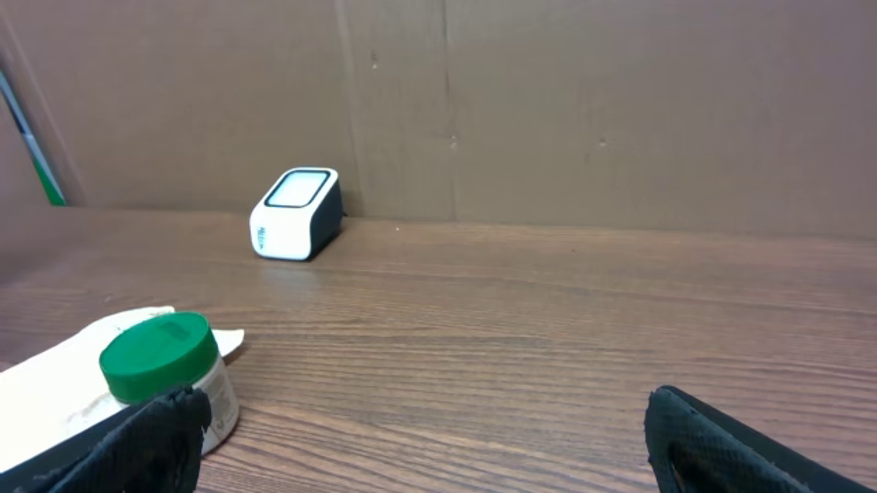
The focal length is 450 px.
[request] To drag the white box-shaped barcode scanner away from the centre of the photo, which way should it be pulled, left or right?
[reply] Left
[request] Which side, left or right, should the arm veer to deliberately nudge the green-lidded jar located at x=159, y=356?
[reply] Left
